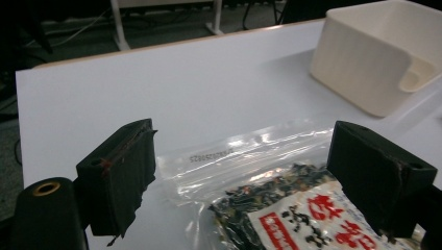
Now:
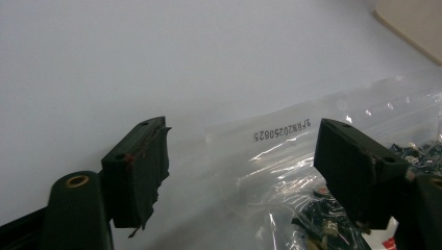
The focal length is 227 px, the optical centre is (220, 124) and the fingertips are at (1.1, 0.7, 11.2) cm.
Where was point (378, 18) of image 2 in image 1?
[314, 78]
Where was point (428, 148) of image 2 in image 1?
[318, 166]
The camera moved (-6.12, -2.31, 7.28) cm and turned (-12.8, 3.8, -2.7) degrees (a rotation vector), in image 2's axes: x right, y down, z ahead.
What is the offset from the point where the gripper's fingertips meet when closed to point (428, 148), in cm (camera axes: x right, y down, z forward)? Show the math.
In image 1: (318, 166)
Lens distortion: small
With the camera's turn undone = (318, 166) rotated by (12.8, -3.8, 2.7) degrees = (298, 118)
Parallax in x = 298 - 428 = -130 px
Pixels from centre = 298 - 220 = 78 px
Depth = (focal length · move right - pixels from centre · move ahead) / parallax = (227 · (-6.12) - 78 · 7.28) / (-130) = (-1389.24 - 567.84) / (-130) = -1957.08 / (-130) = 15.1 cm
Right of the camera ≈ 14.1 cm
Down from the camera ≈ 1.6 cm
Offset = (right, down, depth) - fingertips = (14.1, 1.6, 15.1) - (1.1, 0.7, 11.2) = (13.0, 0.9, 3.9) cm
Would the fingertips close on that exact spot? no
